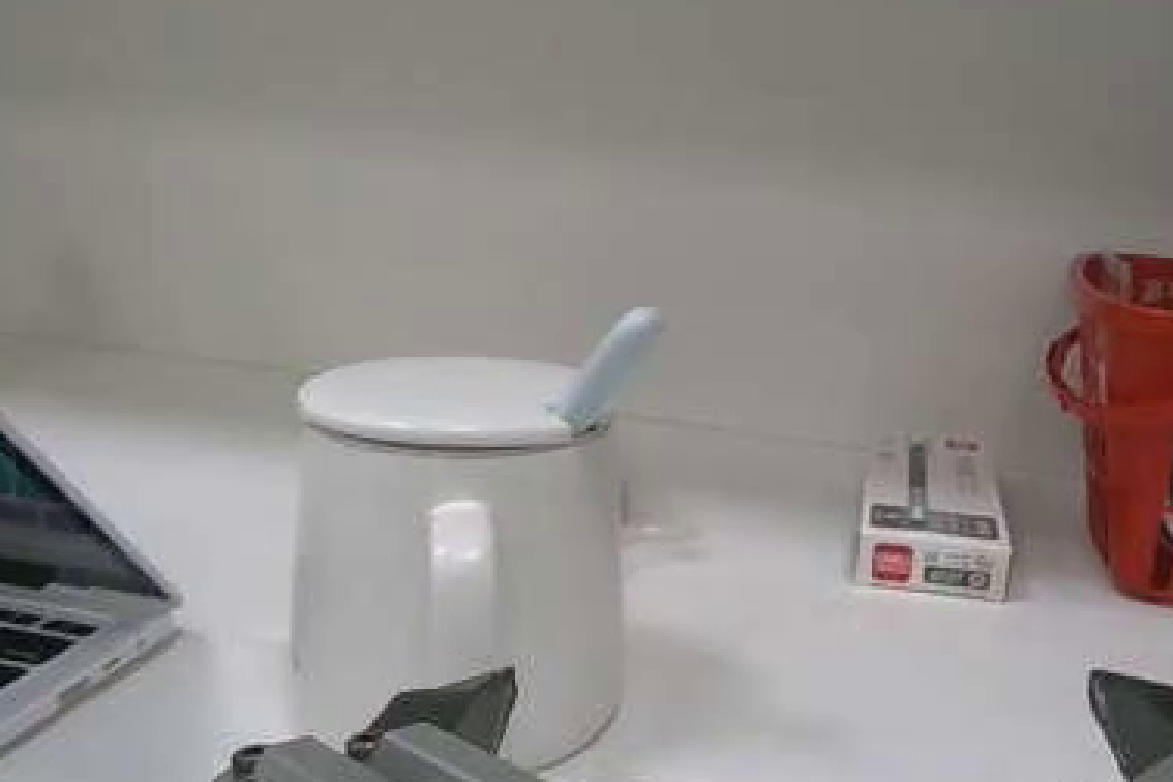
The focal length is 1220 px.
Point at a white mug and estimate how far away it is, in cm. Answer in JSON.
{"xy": [460, 516], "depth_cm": 28.7}
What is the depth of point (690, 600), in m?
0.444
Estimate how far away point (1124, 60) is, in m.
0.574
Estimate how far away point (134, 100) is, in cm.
68.2
